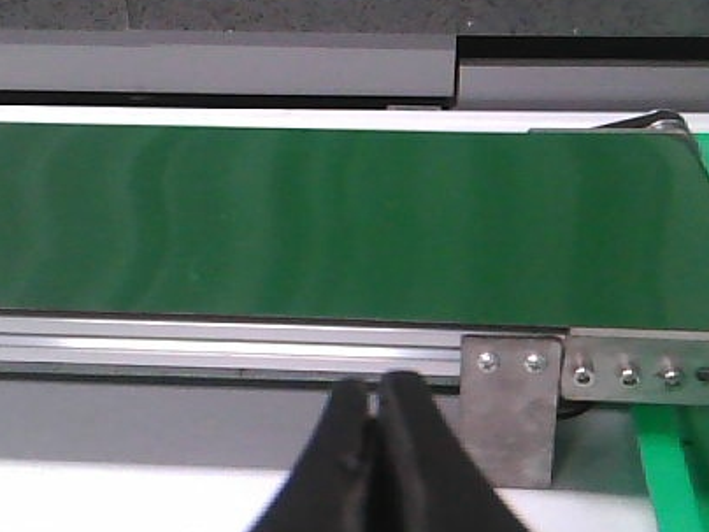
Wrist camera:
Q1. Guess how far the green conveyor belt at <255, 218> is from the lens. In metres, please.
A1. 0.356 metres.

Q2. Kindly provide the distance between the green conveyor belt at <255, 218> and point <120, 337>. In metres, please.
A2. 0.076 metres.

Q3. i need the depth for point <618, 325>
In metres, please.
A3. 0.285 metres.

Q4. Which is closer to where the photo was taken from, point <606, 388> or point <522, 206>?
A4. Point <606, 388>.

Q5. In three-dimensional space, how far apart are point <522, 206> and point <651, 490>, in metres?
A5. 0.126 metres.

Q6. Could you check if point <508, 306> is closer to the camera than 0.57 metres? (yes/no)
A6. Yes.

